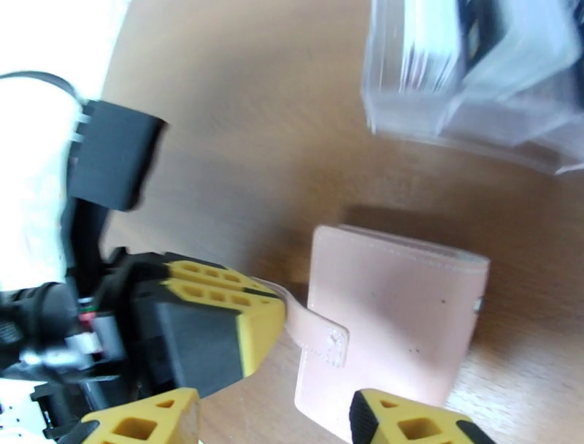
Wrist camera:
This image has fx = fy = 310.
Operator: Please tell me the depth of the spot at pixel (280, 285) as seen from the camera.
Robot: The camera depth at the spot at pixel (280, 285) is 16.8 cm.
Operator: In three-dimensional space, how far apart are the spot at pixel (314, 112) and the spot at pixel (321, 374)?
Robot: In the real scene, the spot at pixel (314, 112) and the spot at pixel (321, 374) are separated by 13.5 cm, point to point.
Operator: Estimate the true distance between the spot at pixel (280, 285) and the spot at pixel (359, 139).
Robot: The distance of the spot at pixel (280, 285) from the spot at pixel (359, 139) is about 8.7 cm.
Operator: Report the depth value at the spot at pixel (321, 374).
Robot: The camera is separated from the spot at pixel (321, 374) by 14.2 cm.
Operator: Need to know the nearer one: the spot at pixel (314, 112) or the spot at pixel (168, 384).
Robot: The nearer to the camera, of the spot at pixel (314, 112) and the spot at pixel (168, 384), is the spot at pixel (168, 384).
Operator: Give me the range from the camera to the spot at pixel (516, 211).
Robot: Relative to the camera, the spot at pixel (516, 211) sits at a depth of 9.7 cm.
